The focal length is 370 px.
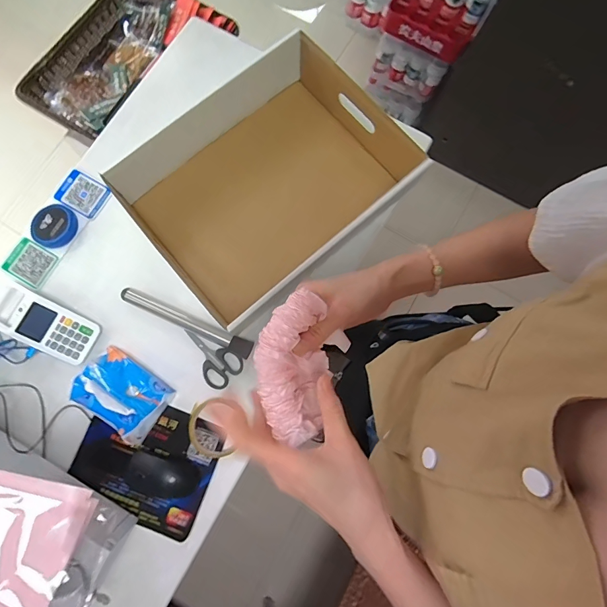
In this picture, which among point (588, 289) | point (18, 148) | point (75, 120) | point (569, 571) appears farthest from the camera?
point (18, 148)

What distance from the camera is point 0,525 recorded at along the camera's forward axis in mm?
371

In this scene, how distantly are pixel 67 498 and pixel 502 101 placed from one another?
153.9 centimetres

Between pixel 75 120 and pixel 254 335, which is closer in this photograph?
pixel 254 335

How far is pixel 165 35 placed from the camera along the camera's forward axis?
31.21 inches

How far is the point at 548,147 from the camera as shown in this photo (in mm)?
1351

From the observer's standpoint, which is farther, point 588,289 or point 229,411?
point 229,411

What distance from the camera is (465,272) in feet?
1.307

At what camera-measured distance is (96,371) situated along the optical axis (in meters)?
0.542

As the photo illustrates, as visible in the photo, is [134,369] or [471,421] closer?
[471,421]

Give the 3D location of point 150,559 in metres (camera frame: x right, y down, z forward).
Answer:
(-0.230, 0.381, 0.561)

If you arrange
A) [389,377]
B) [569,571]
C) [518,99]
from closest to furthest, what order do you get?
[569,571]
[389,377]
[518,99]

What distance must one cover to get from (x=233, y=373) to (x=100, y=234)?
1.106 ft

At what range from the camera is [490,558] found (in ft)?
0.758

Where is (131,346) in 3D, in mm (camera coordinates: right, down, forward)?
(-290, 70, 608)

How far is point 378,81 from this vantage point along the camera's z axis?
4.282 ft

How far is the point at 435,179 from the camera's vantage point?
153.2 centimetres

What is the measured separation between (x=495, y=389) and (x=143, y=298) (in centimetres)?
52.8

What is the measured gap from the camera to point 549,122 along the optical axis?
49.56 inches

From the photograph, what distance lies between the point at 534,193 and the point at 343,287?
145.1cm

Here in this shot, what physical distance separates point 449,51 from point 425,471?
4.072ft

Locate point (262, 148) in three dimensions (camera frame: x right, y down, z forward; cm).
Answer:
(-7.9, -29.1, 67.9)

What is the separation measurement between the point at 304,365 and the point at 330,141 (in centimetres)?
48.8
